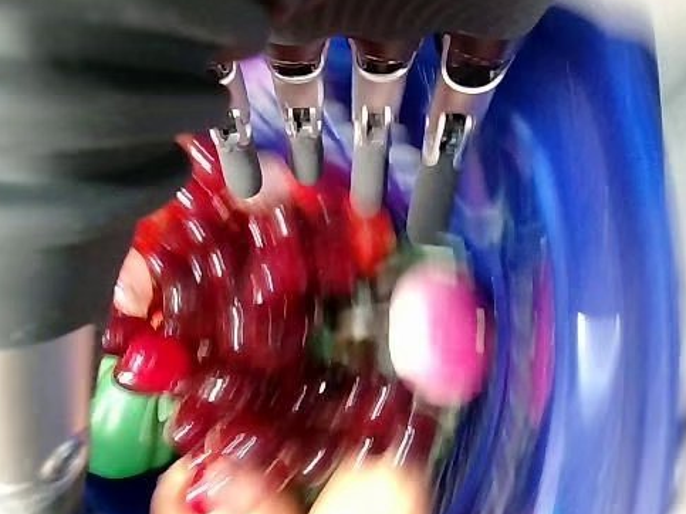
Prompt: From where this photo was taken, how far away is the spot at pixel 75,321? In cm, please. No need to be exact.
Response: 7

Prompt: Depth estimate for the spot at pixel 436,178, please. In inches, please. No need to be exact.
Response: 5

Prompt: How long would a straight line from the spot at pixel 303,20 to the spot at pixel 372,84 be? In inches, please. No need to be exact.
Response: 2

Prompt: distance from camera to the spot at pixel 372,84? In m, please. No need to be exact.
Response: 0.13

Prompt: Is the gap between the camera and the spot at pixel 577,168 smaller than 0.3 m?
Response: Yep.

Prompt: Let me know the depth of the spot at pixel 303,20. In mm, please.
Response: 75

